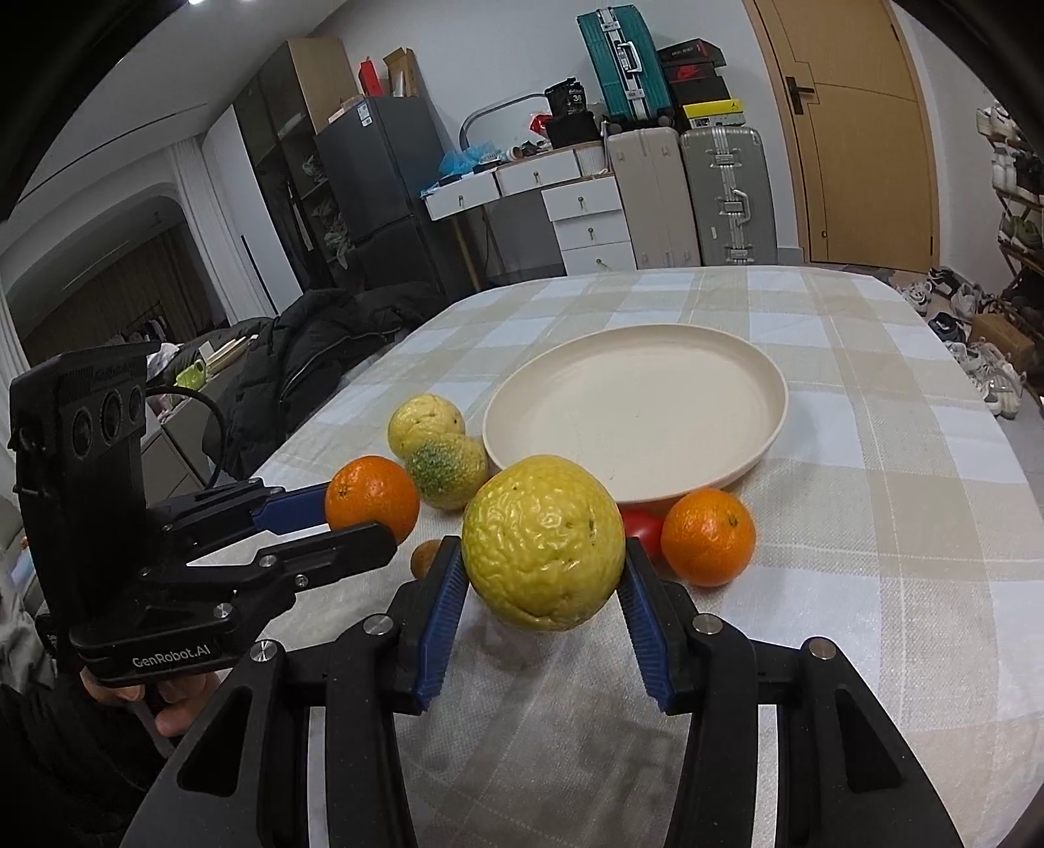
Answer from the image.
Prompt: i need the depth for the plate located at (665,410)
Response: It's 26.5 cm away.

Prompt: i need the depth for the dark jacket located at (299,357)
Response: It's 75.8 cm away.

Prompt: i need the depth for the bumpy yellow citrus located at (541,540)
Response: It's 10.0 cm away.

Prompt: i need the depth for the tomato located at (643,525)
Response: It's 17.1 cm away.

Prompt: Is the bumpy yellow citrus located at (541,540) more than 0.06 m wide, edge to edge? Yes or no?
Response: no

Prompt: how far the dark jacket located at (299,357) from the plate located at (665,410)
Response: approx 81.2 cm

